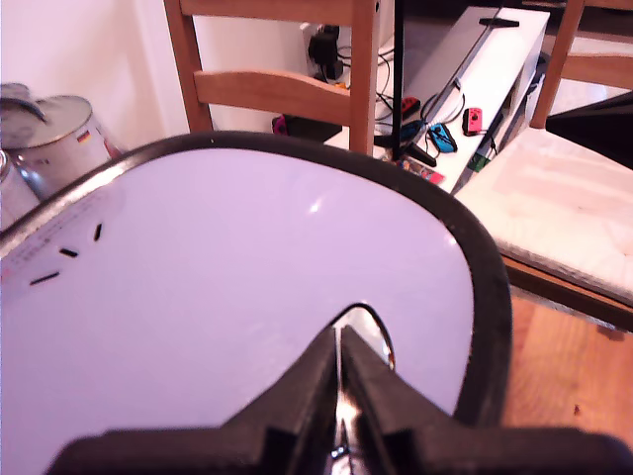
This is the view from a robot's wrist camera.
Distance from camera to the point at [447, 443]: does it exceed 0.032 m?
yes

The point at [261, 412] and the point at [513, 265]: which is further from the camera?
the point at [513, 265]

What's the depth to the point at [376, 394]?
about 0.090 m

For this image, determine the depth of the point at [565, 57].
about 0.771 m

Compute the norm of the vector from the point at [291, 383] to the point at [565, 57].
about 0.865 m

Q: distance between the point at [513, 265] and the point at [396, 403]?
about 0.608 m

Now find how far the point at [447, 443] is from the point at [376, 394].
about 0.037 m

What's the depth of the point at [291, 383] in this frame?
about 0.096 m

